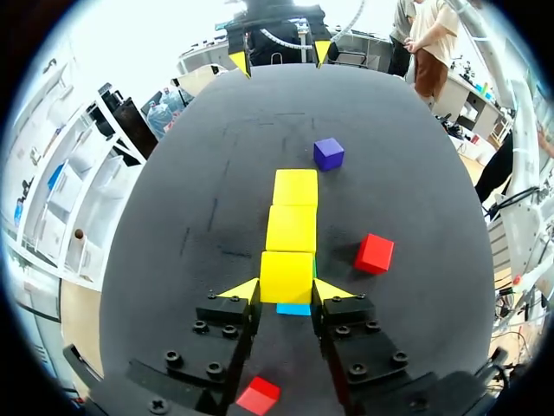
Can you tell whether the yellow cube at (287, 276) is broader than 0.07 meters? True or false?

false

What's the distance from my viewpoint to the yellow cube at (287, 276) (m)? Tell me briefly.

Estimated at 0.101 meters.

